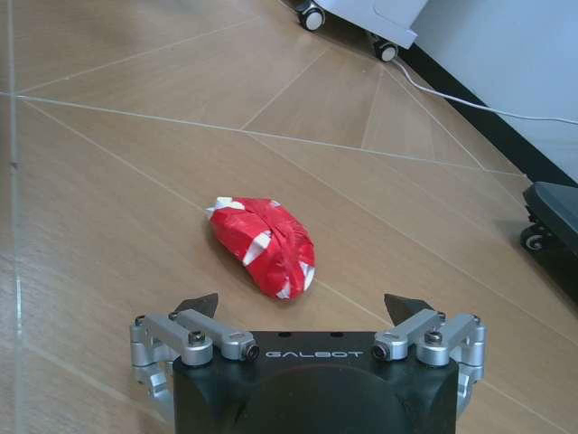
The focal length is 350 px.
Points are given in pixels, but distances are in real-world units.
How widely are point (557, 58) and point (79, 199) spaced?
1.066 meters

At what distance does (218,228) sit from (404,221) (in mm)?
261

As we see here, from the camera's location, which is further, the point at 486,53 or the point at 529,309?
the point at 486,53

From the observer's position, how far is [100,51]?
1.172 feet

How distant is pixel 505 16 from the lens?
0.927 m

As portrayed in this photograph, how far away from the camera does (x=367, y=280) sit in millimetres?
315

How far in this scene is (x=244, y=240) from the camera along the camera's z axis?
0.233m

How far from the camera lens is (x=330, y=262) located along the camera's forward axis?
1.010 feet

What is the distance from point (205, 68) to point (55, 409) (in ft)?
1.314

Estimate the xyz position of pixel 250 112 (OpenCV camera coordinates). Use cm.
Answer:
(-4.1, -12.9, 42.3)

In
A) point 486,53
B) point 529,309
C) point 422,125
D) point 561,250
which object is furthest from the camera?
point 486,53

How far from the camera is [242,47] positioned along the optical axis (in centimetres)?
55.7

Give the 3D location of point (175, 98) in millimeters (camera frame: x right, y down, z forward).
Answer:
(-113, -127, 366)

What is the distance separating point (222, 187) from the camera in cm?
30.5

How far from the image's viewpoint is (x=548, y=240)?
1.721 ft

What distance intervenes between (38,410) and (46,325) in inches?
1.51

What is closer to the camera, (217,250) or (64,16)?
(217,250)
